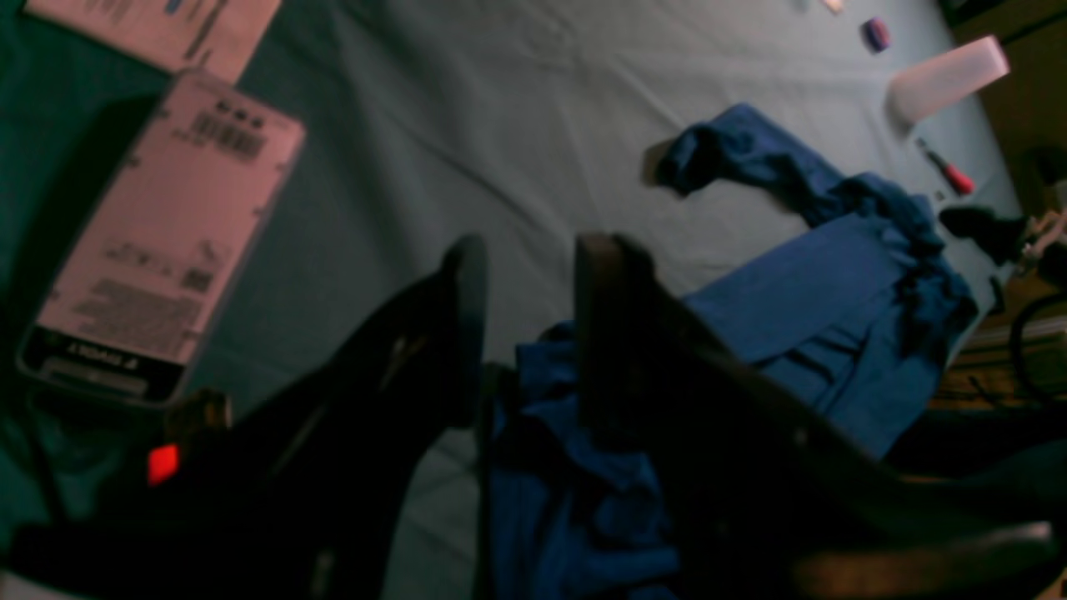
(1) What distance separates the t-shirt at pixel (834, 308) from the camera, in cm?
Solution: 42.8 centimetres.
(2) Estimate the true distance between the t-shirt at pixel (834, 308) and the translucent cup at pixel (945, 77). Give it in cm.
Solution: 46.8 centimetres.
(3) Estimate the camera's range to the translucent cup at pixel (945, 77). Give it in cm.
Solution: 61.9 centimetres.
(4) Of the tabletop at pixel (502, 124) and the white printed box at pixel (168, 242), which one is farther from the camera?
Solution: The tabletop.
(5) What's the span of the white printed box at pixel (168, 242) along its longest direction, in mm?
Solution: 127 millimetres.
